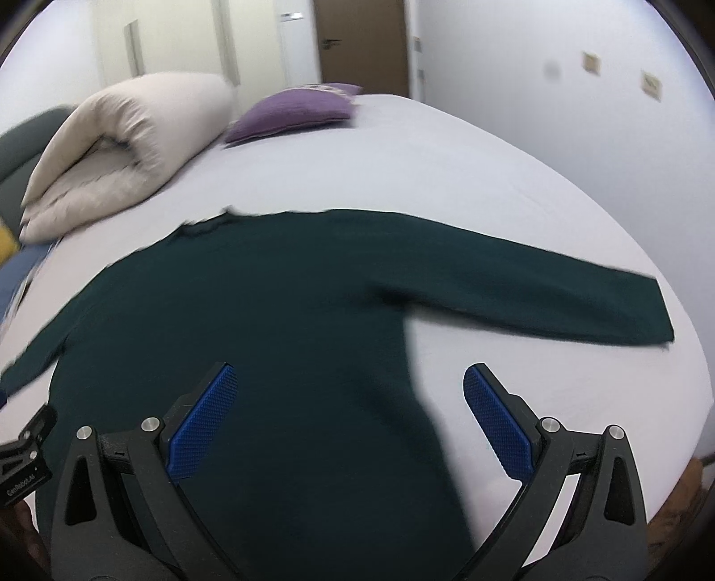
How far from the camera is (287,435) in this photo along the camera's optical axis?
0.168 m

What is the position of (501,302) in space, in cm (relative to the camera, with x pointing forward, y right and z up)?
(21.7, 13.5, -1.1)

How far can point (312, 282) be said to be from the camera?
0.268m

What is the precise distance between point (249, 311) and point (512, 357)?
0.238m

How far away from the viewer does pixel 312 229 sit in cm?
33.3

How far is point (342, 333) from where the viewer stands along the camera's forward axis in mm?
222

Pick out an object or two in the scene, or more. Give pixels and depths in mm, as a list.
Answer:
- sweater (246,313): 252 mm

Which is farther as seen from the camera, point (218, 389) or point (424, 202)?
point (424, 202)

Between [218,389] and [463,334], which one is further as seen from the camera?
[463,334]

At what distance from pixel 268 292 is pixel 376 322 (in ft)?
0.372

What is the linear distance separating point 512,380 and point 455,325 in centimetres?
6.7

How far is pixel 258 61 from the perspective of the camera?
164.7cm

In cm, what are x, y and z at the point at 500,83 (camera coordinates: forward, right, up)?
(115.0, 93.7, 127.7)

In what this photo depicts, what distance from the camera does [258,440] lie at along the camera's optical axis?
167 millimetres

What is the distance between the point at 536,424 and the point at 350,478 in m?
0.120

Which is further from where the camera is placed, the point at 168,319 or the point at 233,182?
the point at 233,182

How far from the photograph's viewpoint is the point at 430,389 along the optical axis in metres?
0.182

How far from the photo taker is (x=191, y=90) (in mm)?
657
